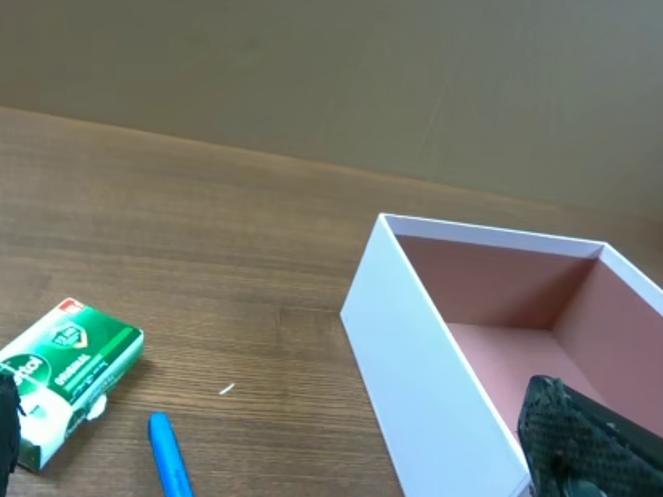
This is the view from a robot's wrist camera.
Which way, and how far, should the hand shift sideways to be centered on the green soap box at (70, 357)?
For the green soap box at (70, 357): 0.105 m to the left.

How much does the wrist need to advance for the fingertips to be even with the green soap box at (70, 357)?
0.141 m.

